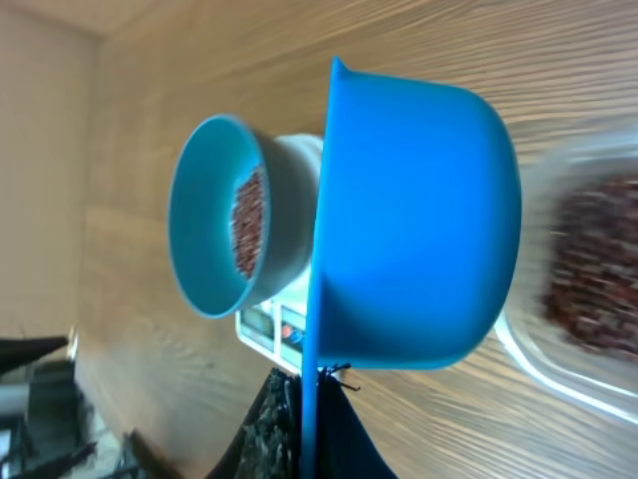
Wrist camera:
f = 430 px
**Question:** What's the camera depth reading for the surface at x=295, y=391?
**Answer:** approx. 81 millimetres

**Question:** What's the distance to the surface at x=164, y=422 from the camera position?
**Answer:** approx. 650 millimetres

**Question:** I'd like the distance from the camera to the surface at x=266, y=350.
**Answer:** approx. 440 millimetres

